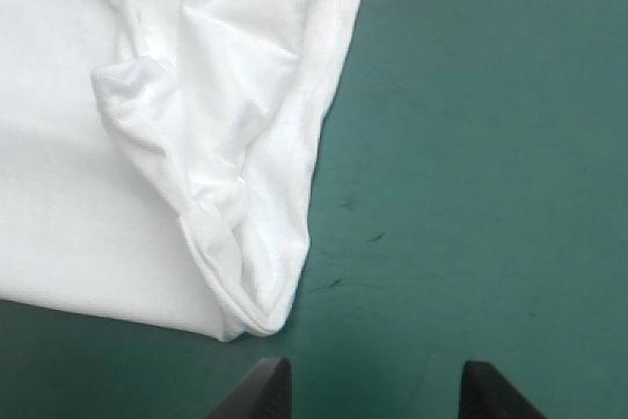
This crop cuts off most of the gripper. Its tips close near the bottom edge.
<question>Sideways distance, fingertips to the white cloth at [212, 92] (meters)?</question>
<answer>Best guess: 0.084 metres left.</answer>
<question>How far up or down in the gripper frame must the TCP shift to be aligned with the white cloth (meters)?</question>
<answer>Target offset 0.045 metres up.</answer>
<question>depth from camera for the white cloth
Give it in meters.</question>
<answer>The depth is 0.298 metres.</answer>
